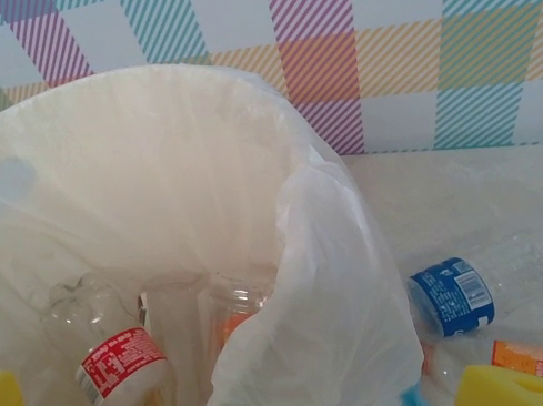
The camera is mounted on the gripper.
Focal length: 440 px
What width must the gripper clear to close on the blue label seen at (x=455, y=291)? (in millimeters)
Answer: 47
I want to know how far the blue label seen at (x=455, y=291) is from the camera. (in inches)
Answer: 14.4
